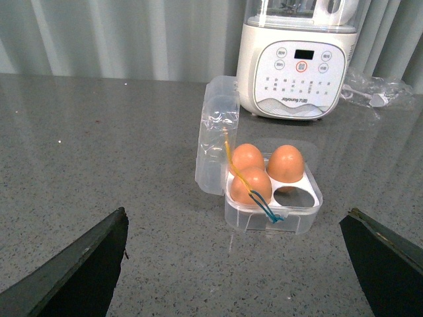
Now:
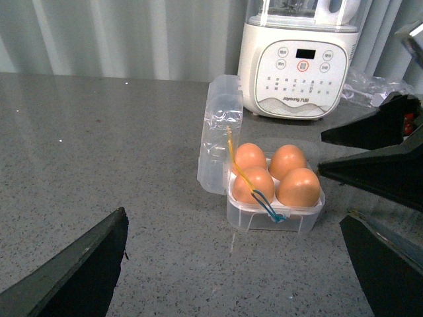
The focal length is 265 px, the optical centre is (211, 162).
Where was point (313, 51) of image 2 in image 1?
[312, 52]
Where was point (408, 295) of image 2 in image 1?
on the gripper
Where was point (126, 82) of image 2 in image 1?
[125, 83]
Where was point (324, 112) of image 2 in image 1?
[322, 112]
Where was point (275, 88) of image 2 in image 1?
[274, 89]
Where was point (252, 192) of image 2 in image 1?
[250, 193]
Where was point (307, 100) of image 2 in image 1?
[306, 100]
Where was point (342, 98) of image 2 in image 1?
[340, 99]
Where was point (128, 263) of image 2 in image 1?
[126, 264]
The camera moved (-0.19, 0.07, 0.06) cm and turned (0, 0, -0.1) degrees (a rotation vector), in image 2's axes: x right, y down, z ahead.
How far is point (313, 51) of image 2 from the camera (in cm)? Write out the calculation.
Same point in image 1: (312, 52)
Lens distortion: small
Corrected for the turn = (312, 52) rotated by (0, 0, 0.1) degrees = (312, 52)
Parallax in x = 312 - 313 = -1 px, too small to triangulate
Depth by eye ≈ 43.6 cm
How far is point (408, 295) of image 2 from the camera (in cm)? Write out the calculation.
Same point in image 1: it moves with the camera, so can't triangulate
Depth by eye ≈ 7.2 cm
